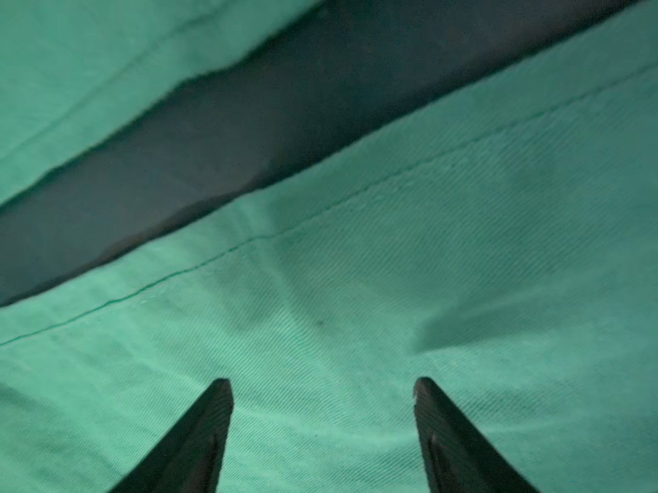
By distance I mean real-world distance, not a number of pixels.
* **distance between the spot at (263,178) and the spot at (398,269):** 2.1 inches.
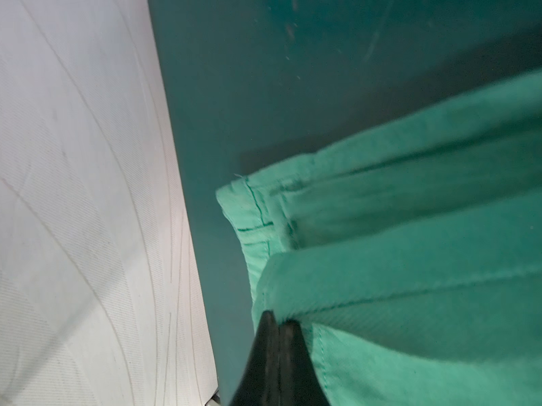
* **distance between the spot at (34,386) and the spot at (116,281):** 4.2 inches.
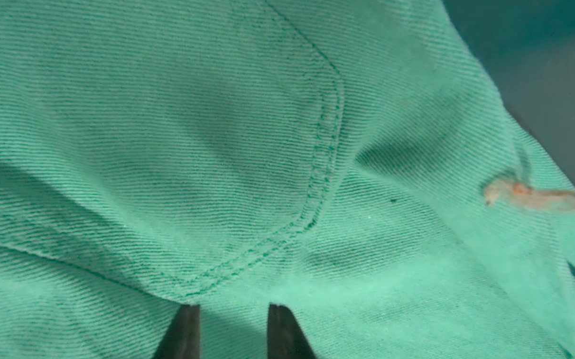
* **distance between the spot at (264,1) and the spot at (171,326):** 4.0 inches.
